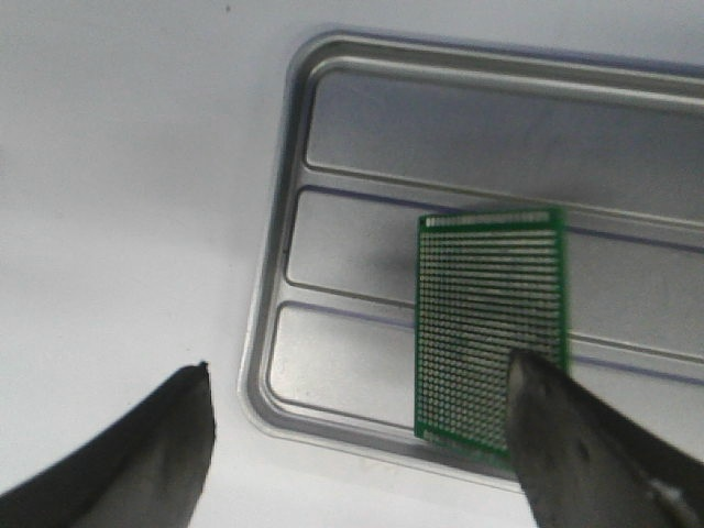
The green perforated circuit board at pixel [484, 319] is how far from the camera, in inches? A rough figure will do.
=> 7 in.
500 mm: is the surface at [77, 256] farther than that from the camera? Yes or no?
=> No.
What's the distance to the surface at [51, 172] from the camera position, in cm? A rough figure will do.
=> 21 cm.
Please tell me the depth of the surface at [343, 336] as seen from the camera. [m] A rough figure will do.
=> 0.19 m.
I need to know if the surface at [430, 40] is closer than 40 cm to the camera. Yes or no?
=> Yes.
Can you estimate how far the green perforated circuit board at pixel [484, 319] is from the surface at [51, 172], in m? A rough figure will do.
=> 0.17 m.
